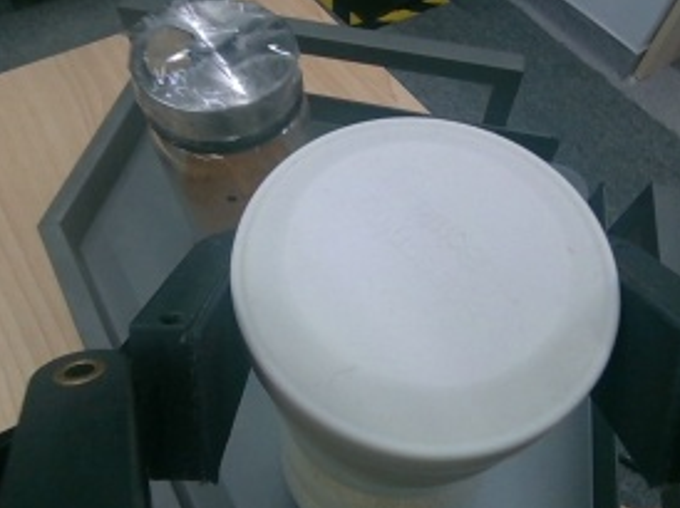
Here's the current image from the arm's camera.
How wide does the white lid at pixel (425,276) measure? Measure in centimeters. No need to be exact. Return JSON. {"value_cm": 6}
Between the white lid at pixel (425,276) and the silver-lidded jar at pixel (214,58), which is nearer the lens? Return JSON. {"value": "white lid"}
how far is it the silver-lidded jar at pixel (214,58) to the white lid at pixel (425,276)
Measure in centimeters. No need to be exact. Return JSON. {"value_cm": 13}
